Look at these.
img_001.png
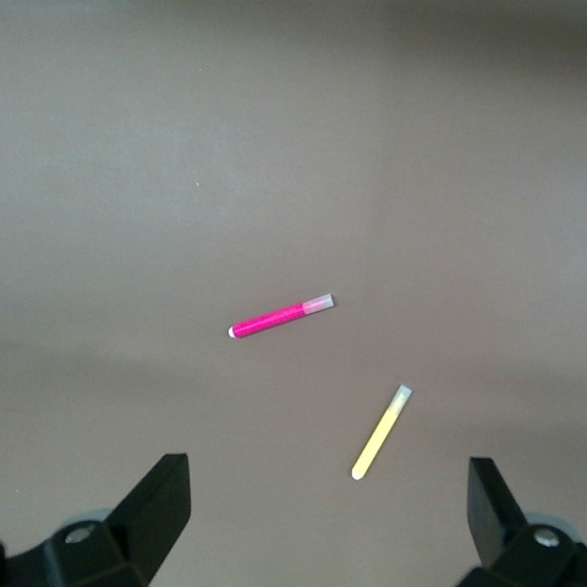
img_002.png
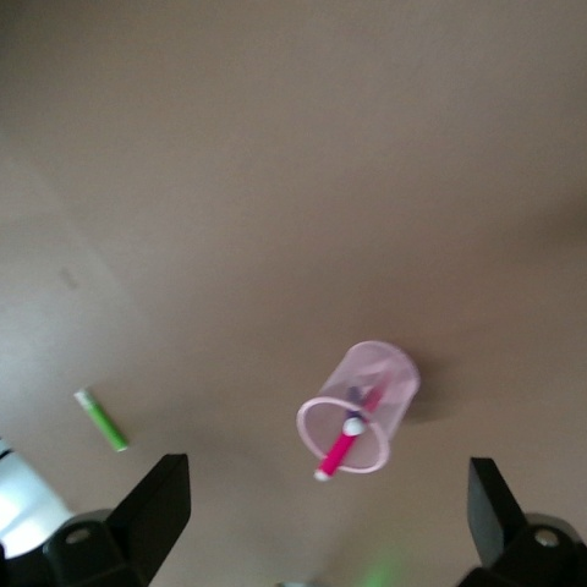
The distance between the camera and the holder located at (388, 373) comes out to 46.9 cm.
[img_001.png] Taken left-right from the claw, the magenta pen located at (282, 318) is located 8.7 cm to the left.
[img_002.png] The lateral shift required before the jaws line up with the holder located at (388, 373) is 3.7 cm to the right.
